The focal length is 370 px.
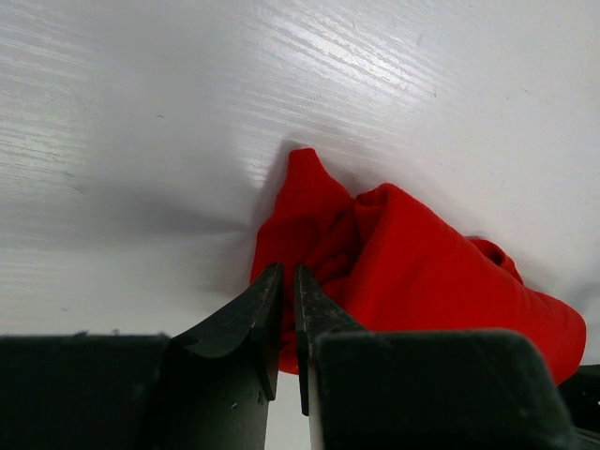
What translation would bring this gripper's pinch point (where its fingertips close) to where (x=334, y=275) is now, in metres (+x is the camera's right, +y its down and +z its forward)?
(0.019, 0.003, 0.005)

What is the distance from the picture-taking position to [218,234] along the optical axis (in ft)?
0.53

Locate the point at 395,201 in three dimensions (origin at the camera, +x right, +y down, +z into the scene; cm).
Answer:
(3.5, -1.1, 13.9)

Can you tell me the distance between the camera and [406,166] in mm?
182

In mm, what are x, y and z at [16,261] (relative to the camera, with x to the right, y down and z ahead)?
(-108, 12, 137)

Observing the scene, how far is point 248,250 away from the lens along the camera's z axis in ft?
0.56

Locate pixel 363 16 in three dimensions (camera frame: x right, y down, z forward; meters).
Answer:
(0.023, -0.082, 0.139)

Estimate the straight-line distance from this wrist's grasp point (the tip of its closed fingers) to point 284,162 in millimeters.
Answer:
46

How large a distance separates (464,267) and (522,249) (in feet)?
0.40

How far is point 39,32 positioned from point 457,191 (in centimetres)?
19.4

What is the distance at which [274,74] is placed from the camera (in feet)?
0.45

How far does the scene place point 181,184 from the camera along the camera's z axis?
14.5cm

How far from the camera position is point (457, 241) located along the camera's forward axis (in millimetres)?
159

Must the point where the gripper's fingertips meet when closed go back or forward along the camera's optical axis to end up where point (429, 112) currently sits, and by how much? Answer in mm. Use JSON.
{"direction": "forward", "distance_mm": 21}

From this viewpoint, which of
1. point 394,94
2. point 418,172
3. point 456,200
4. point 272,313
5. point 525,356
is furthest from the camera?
point 456,200

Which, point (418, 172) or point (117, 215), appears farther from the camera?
point (418, 172)

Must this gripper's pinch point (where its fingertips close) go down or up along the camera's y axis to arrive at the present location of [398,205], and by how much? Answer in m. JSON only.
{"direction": "up", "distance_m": 0.026}

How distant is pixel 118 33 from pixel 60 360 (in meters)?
0.12

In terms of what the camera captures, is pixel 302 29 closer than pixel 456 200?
Yes

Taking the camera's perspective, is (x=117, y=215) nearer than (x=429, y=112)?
Yes

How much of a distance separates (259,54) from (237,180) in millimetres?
49

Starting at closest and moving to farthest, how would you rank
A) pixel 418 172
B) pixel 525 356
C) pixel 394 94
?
1. pixel 525 356
2. pixel 394 94
3. pixel 418 172

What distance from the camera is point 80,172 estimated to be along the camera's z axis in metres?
0.13

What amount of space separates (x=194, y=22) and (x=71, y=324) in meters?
0.13

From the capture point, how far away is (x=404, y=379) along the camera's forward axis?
0.03 meters

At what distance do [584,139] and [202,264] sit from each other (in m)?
0.23

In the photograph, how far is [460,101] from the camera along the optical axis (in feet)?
0.57
